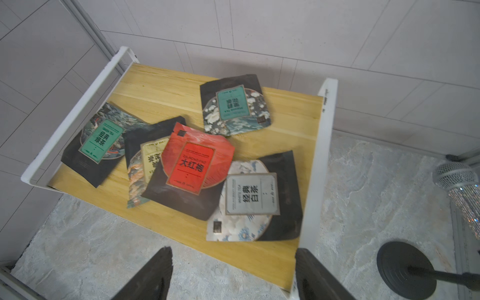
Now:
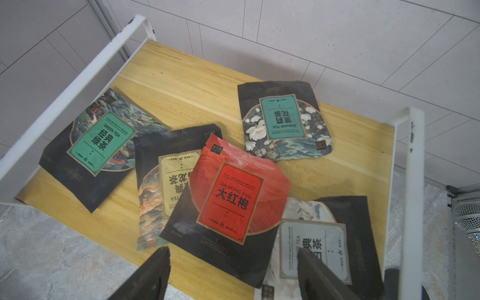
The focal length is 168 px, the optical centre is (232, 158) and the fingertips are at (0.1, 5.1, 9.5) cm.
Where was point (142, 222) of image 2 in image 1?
[130, 190]
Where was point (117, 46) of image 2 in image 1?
[107, 72]
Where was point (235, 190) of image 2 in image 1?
[194, 159]
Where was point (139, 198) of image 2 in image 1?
[128, 175]
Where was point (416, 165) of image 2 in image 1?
[326, 120]
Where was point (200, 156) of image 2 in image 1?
[169, 139]
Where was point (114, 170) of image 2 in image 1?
[110, 158]
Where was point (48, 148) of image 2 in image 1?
[66, 150]
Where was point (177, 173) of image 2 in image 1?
[153, 153]
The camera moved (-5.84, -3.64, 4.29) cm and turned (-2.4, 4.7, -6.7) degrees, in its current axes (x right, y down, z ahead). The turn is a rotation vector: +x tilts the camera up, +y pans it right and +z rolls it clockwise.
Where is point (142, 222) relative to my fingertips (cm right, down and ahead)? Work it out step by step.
In image 1: (130, 190)
Lens distortion: small
Corrected for the turn = (130, 190) rotated by (2.4, -4.7, 6.7) degrees = (108, 171)
Disparity in y = 171 - 222 = -51 px
Pixels from centre = 171 - 158 = 13 px
Depth = (focal length * move down - pixels from centre * move ahead) / disparity = (168 * (-3.64) - 13 * 4.29) / (-51) = (-611.52 - 55.77) / (-51) = -667.29 / (-51) = 13.1 cm
Right of the camera: about -7.0 cm
Down from the camera: about 4.6 cm
Offset = (right, down, depth) - fingertips = (-7.0, 4.6, 13.1) - (0.1, 5.1, 9.5) = (-7.1, -0.5, 3.6) cm
Would closing now pinch that exact spot? no
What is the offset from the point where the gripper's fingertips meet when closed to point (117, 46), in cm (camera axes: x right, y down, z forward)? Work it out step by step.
In image 1: (107, 72)
Lens distortion: small
Corrected for the turn = (107, 72) rotated by (2.4, -4.7, 6.7) degrees = (93, 40)
Disparity in x = 93 - 117 = -24 px
Pixels from centre = 93 - 232 = -139 px
Depth = (focal length * move right - pixels from centre * move ahead) / disparity = (168 * (-5.84) - (-139) * 4.29) / (-24) = (-981.12 - (-596.31)) / (-24) = -384.81 / (-24) = 16.0 cm
Right of the camera: about -10.9 cm
Down from the camera: about -10.0 cm
Offset = (right, down, depth) - fingertips = (-10.9, -10.0, 16.0) - (0.1, 5.1, 9.5) = (-11.0, -15.1, 6.5) cm
Would closing now pinch that exact spot? no
